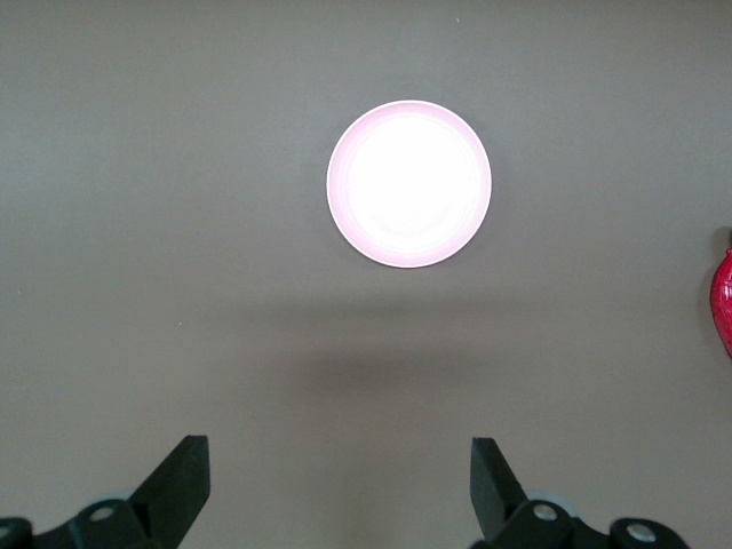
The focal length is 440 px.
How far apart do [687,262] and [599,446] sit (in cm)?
26.7

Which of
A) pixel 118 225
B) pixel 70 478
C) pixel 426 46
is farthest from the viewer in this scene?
pixel 70 478

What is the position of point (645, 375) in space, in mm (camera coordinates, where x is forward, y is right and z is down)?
(580, 364, 127)

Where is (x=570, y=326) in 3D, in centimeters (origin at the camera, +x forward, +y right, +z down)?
(57.4, 26.1, 6.1)

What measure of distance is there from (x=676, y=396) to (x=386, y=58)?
1.887 ft

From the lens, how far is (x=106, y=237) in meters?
0.58

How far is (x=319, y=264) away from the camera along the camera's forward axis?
0.57 meters

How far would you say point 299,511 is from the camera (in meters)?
0.62

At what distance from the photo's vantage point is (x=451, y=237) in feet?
1.80

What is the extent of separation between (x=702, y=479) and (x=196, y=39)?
0.88 m

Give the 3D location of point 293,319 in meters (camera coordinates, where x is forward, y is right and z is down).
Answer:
(0.586, -0.101, 0.053)

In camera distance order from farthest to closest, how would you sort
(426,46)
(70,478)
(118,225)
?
(70,478) → (118,225) → (426,46)

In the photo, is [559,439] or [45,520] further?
[45,520]

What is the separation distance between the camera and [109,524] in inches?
3.91

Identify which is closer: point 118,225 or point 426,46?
point 426,46

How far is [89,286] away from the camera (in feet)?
1.93

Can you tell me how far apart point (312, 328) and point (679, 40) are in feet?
1.86

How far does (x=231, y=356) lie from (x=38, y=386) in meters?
0.28

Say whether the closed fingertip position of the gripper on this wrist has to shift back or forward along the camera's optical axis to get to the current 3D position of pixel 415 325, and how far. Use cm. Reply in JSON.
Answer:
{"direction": "forward", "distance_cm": 41.7}

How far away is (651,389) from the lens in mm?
583

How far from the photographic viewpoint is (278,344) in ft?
1.94

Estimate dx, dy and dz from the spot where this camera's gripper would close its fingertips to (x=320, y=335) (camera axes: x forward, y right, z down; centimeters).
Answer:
(42.3, -5.4, 1.2)

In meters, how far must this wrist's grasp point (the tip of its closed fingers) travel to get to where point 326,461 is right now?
0.49

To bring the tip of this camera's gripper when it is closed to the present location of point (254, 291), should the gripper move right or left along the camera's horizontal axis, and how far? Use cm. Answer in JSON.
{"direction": "left", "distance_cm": 14.1}

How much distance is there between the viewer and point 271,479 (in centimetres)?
62.0

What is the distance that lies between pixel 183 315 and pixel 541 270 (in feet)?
1.55

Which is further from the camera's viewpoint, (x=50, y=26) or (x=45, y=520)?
(x=45, y=520)
